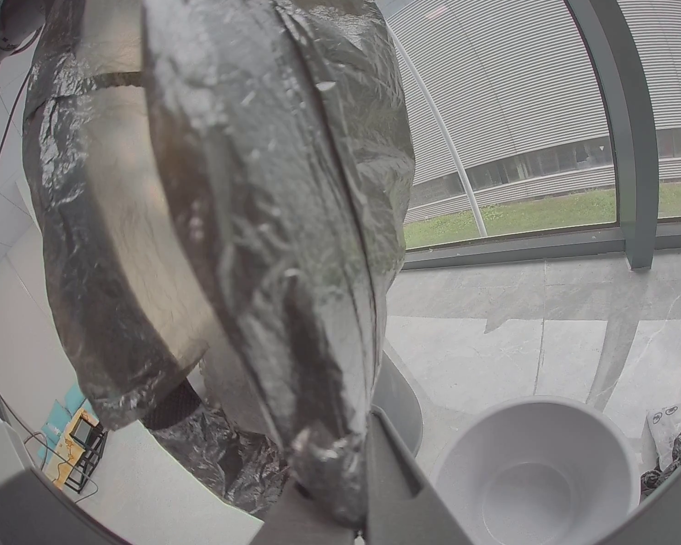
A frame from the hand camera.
- Please verify whether the lens is less than 100 cm from the spot at (428, 325). (yes/no)
- Yes.
- Which sits closer to the camera, the spot at (460, 105) or the spot at (511, 441), in this frame? Reply in plain English.
- Between the spot at (511, 441) and the spot at (460, 105), the nearer to the camera turns out to be the spot at (511, 441).
- How far off is the spot at (527, 323) from whoever took this picture? In centimetres, please. Reply in plain English.
- The spot at (527, 323) lies at roughly 50 cm from the camera.
- Quick check: how far is the spot at (475, 397) from the spot at (460, 105)? In centimetres, please. Reply in plain English.
- The estimated distance from the spot at (460, 105) to the spot at (475, 397) is 78 cm.
- Now find how far the spot at (428, 325) is from the spot at (511, 441). In centimetres, please. Reply in plain English.
- Straight-line distance, the spot at (511, 441) to the spot at (428, 325): 48 cm.
